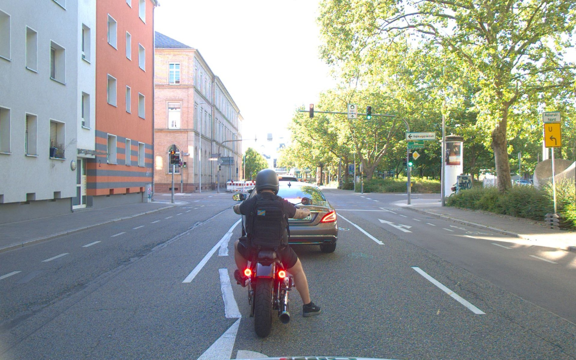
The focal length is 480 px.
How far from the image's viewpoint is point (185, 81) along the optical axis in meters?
48.2

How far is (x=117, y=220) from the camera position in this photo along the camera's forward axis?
17.8m

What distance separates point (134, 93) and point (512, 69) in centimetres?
1950

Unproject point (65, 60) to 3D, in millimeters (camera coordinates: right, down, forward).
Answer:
(-8761, -4281, 18681)

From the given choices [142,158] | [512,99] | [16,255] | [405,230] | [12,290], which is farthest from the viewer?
[142,158]

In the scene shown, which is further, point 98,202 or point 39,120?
point 98,202

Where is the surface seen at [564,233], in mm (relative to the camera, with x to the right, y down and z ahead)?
(7641, 1507, 13630)

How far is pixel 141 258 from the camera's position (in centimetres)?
962

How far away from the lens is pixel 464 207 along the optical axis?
24016 millimetres

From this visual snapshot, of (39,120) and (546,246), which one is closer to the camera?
(546,246)

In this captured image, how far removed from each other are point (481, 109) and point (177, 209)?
1545cm

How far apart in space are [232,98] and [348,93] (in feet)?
93.7

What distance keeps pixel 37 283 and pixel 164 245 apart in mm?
4262

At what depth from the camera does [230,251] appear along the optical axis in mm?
10286

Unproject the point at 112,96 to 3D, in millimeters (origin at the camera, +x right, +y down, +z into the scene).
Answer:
(-9078, -3857, 24419)

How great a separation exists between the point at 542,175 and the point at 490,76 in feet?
13.4

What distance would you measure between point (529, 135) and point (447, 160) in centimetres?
676

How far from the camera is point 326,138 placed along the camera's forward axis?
70484 millimetres

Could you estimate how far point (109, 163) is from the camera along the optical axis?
23250 millimetres

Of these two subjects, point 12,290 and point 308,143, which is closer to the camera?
point 12,290

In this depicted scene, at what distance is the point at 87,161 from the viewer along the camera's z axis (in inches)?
860

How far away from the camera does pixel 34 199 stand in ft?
54.1

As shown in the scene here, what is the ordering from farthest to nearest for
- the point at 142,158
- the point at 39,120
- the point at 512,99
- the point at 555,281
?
the point at 142,158
the point at 512,99
the point at 39,120
the point at 555,281
